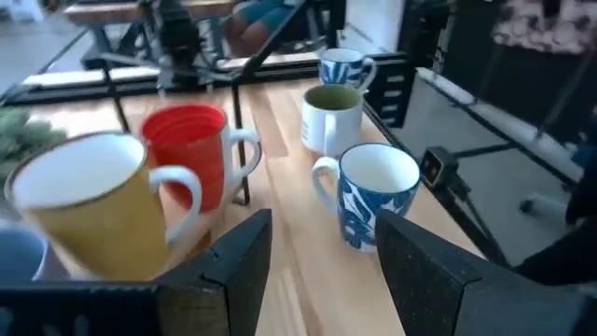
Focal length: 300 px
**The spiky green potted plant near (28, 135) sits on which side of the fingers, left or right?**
That's left.

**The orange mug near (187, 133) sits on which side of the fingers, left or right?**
That's left.

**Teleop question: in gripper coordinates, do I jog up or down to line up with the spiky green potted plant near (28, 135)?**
Shift down.

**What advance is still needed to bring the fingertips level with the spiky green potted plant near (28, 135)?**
24.9 cm in the pointing direction.

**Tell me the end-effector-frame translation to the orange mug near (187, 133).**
Move the gripper 13.8 cm left, 2.2 cm down and 23.6 cm forward.

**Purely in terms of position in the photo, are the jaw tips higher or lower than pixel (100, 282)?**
In the photo, the jaw tips appear higher than pixel (100, 282).

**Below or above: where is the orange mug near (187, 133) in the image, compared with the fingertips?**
The orange mug near (187, 133) appears above the fingertips in the image.

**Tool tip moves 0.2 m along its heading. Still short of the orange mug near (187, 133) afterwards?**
Yes.

